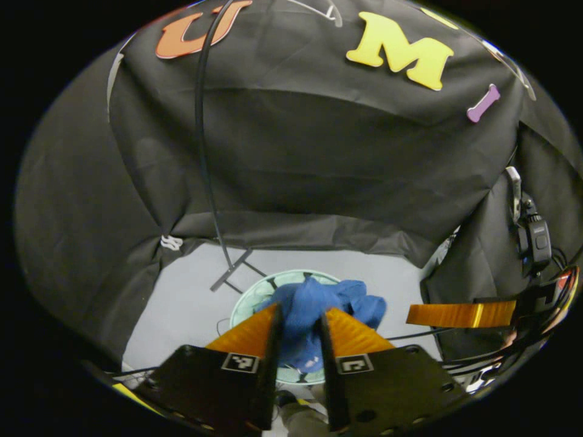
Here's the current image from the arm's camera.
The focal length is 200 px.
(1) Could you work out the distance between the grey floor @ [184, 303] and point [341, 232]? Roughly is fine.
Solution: 91 centimetres
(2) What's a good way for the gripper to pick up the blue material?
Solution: Pinch a raised fold between both fingertips and lift slowly so it doesn't drag the dish along.
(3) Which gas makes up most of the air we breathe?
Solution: Nitrogen
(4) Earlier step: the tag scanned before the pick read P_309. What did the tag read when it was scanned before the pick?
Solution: P_309
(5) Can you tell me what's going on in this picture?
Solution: A two-fingered gripper with orange tips is over a crumpled blue cloth on a pale green round dish, inside a space draped in black fabric with colourful letters on it.
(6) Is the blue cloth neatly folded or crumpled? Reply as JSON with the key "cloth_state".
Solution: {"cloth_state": "crumpled"}
